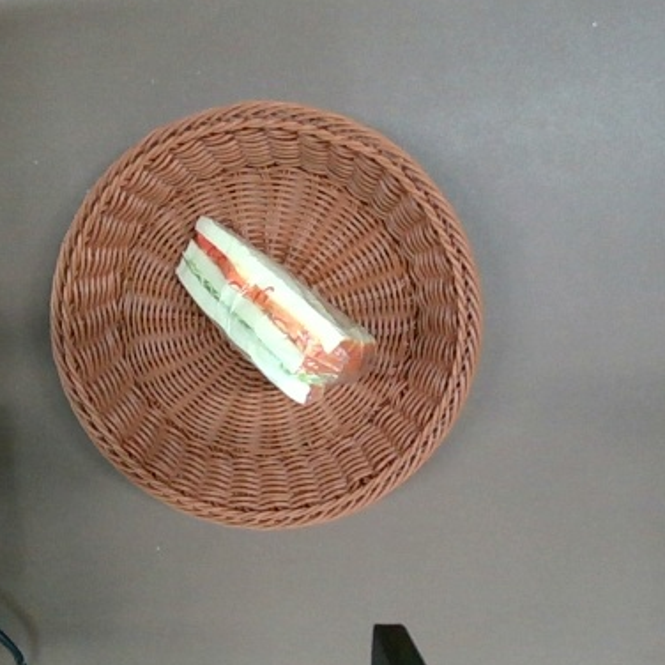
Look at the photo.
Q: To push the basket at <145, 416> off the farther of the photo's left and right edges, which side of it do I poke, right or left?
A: left
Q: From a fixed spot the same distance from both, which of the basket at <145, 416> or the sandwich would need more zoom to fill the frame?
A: the sandwich
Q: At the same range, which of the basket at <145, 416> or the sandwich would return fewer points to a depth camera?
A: the sandwich
